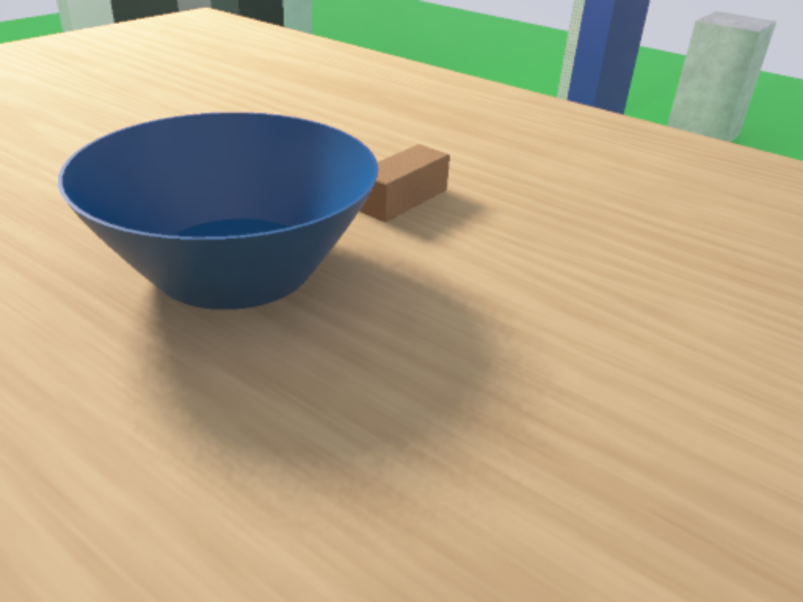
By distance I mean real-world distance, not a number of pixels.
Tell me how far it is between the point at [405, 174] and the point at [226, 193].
0.11 m

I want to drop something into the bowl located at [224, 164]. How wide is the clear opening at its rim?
0.15 m

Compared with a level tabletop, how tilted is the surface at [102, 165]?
63°

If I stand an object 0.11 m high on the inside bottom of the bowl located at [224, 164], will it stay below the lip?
no

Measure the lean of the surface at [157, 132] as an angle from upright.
23°

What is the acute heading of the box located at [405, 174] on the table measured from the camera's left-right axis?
51°

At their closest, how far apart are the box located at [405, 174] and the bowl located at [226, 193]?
0.03 m

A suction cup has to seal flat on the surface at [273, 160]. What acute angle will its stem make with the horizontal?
30°

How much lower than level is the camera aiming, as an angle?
34°

